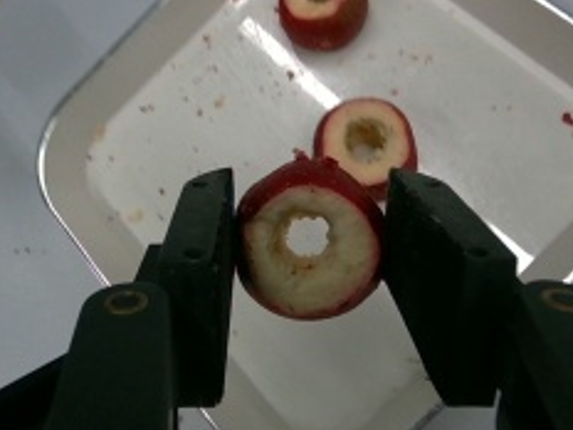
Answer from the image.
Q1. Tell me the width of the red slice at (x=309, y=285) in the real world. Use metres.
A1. Roughly 0.021 metres

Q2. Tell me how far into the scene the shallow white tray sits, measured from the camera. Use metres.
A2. Roughly 0.159 metres

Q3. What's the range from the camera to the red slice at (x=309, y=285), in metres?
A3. Roughly 0.083 metres

